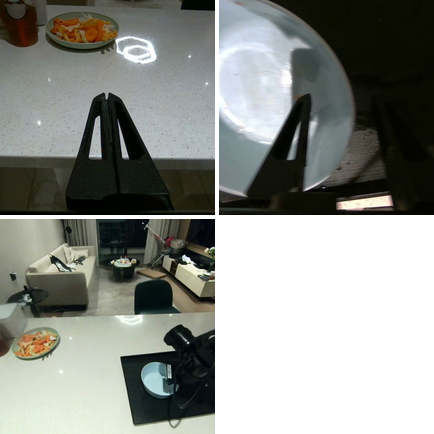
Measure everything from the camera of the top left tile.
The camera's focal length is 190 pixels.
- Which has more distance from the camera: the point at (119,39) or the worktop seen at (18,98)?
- The point at (119,39).
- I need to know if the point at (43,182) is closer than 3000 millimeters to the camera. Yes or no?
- Yes.
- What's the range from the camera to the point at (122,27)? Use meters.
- 0.599 meters.
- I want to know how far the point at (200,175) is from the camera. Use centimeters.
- 122.4 centimeters.
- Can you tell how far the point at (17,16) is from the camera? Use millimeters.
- 413 millimeters.
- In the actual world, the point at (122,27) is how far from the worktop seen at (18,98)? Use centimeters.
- 39.8 centimeters.
